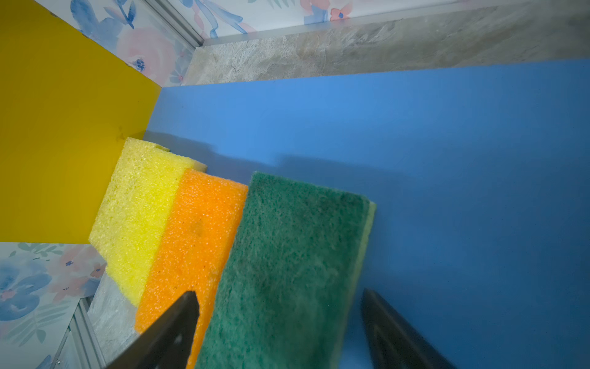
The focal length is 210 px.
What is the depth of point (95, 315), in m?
0.49
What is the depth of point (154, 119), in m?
0.26
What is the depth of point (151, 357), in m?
0.06
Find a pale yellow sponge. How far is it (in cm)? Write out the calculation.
Location: (136, 206)
Edges: (107, 271), (168, 150)
Size in the image = √((168 - 107)² + (271 - 150)²) = 136 px
Actual size ≈ 11.9 cm
Depth = focal length · actual size / size in the image = 210 · 11.9 / 136 = 18.4 cm
